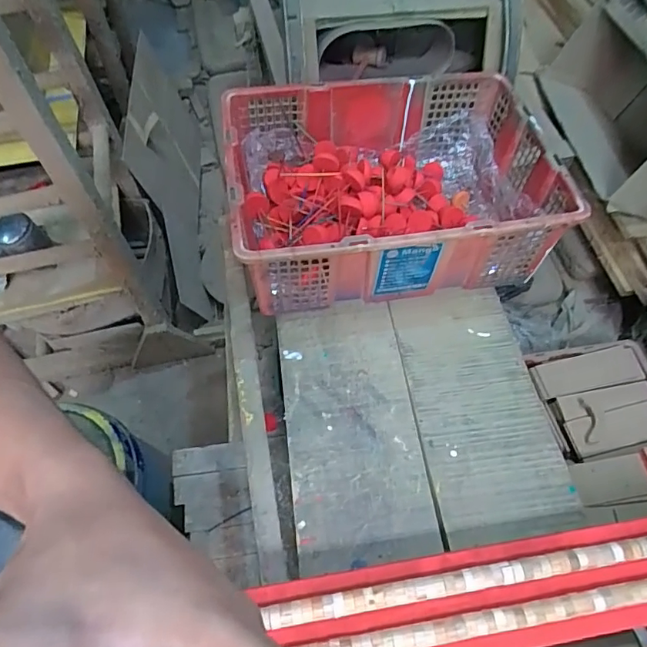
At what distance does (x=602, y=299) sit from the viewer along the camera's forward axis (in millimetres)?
1521

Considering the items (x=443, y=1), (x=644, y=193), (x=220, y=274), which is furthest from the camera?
(x=220, y=274)

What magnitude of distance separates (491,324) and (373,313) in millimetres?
183

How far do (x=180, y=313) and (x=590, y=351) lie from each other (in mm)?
1079

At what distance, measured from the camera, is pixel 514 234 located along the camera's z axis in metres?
0.687

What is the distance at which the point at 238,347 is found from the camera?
30.48 inches

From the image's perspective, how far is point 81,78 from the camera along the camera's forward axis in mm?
1014

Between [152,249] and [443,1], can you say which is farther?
[152,249]

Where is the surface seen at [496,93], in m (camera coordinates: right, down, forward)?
(0.303, -0.402, 0.880)

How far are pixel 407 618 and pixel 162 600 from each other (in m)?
0.437

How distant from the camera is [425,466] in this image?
66.1 cm

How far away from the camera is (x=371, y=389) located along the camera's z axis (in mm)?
718

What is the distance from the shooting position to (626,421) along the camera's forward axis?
117.2cm

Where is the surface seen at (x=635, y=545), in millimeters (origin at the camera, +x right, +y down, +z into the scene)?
(347, 248, 561)

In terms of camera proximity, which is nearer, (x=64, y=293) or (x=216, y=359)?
(x=64, y=293)

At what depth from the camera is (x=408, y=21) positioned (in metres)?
0.871

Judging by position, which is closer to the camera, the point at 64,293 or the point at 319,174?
the point at 319,174

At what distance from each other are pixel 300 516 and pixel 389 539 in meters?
0.112

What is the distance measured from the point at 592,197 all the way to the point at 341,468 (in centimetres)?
98.6

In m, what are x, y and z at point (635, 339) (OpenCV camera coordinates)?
(0.821, 0.042, 1.325)

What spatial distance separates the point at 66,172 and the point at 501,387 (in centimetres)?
74.8

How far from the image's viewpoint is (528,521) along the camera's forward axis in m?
0.626

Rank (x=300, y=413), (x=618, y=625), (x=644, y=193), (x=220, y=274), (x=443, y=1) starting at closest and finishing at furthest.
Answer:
1. (x=618, y=625)
2. (x=300, y=413)
3. (x=443, y=1)
4. (x=644, y=193)
5. (x=220, y=274)
